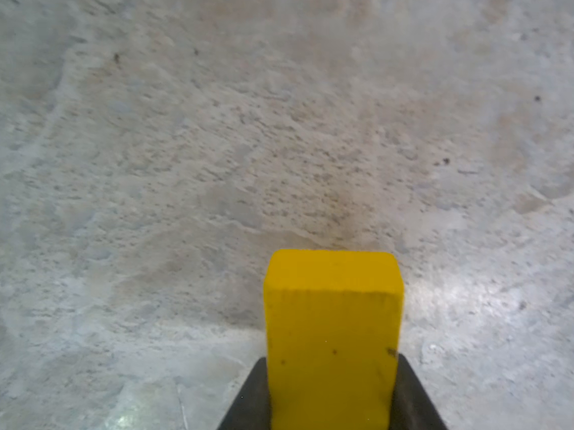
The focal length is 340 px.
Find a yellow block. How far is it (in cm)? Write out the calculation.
Pixel: (333, 293)
Edges: (267, 356), (396, 356)
Apparent size = 396 - 267 = 129 px
Real size: about 2.8 cm
Depth = focal length * real size / apparent size = 340 * 2.8 / 129 = 7.4 cm
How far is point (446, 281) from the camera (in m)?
0.099
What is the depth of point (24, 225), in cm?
9.7
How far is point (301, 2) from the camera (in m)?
0.080
